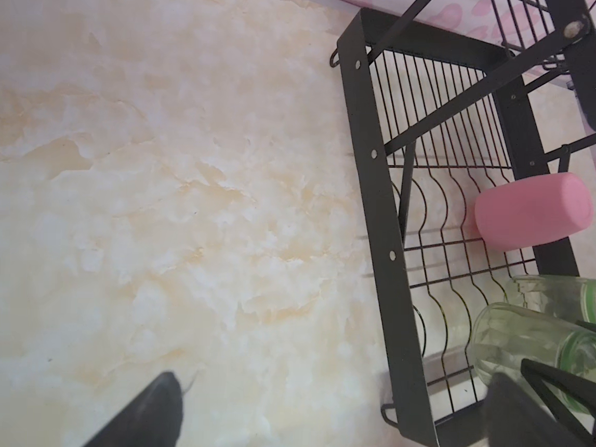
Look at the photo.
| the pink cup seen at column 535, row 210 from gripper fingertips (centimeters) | 36.8 |
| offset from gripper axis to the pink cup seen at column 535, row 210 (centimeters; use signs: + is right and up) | [23.0, -9.8] |
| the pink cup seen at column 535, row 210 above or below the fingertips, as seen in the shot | above |
